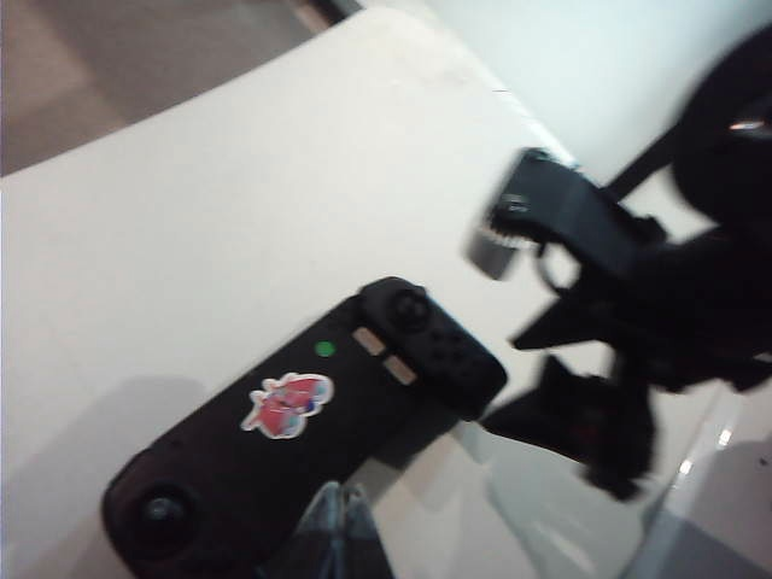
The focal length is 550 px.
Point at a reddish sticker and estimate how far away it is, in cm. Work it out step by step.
Position in the image: (285, 403)
Opposite edges: (287, 374), (287, 438)
Size in pixels = 438 - 374 = 64 px
Real size ≈ 3.4 cm
Depth = focal length * real size / size in pixels = 550 * 3.4 / 64 = 29.2 cm
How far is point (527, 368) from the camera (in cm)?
39.4
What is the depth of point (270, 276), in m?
0.356
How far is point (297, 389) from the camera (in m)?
0.292
